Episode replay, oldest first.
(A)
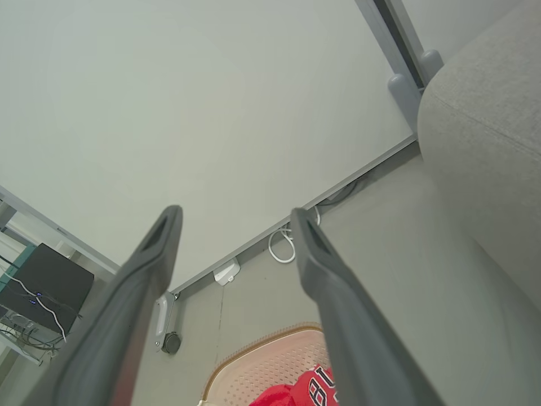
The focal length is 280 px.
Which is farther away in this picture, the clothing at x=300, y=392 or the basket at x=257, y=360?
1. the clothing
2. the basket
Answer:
2. the basket
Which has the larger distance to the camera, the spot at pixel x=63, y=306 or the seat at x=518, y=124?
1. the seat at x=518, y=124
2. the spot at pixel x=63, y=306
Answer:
2. the spot at pixel x=63, y=306
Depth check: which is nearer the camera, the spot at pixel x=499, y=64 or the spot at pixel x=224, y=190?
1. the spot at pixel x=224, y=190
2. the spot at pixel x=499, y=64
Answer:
2. the spot at pixel x=499, y=64
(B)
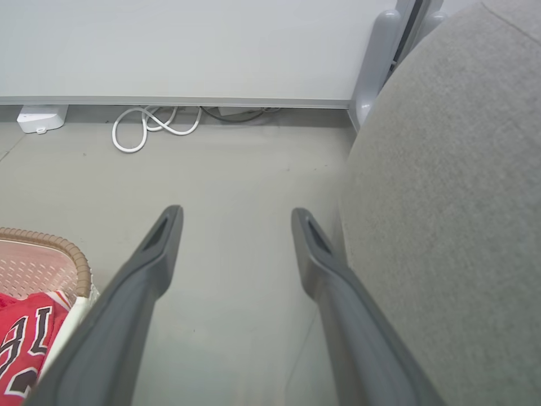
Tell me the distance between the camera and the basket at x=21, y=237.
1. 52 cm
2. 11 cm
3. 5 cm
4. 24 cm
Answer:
4. 24 cm
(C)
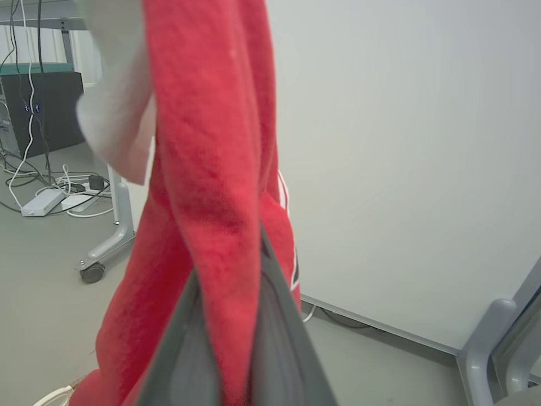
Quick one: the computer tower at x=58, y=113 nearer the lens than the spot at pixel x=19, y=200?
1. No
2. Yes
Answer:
1. No
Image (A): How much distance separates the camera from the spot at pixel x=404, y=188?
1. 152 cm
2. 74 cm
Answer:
2. 74 cm
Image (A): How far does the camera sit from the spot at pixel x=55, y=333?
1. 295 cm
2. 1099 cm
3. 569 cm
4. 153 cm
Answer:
4. 153 cm
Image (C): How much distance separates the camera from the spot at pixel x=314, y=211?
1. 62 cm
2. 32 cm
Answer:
1. 62 cm
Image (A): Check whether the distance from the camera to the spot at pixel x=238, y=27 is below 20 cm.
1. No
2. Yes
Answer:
1. No
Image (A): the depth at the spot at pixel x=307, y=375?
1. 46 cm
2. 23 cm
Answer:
1. 46 cm
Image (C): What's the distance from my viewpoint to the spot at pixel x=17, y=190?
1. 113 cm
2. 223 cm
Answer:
1. 113 cm
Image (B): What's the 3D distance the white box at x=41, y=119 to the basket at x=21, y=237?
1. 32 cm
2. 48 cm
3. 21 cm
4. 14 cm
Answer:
2. 48 cm
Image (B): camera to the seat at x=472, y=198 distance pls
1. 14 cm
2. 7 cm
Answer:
1. 14 cm
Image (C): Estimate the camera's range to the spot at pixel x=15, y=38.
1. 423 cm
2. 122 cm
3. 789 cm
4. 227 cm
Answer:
2. 122 cm
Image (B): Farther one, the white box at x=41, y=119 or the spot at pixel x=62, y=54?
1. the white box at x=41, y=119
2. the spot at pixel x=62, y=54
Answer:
1. the white box at x=41, y=119
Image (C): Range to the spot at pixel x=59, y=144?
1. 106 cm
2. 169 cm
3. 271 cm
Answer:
2. 169 cm
